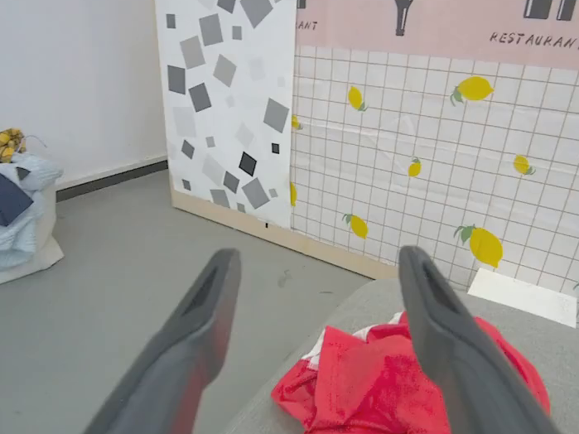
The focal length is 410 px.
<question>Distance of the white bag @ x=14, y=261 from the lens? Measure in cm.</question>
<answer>108.8 centimeters.</answer>
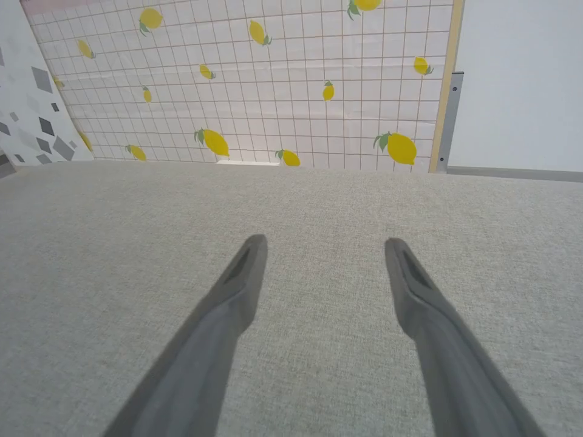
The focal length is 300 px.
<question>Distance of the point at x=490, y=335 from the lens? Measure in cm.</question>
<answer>15.9 centimeters.</answer>
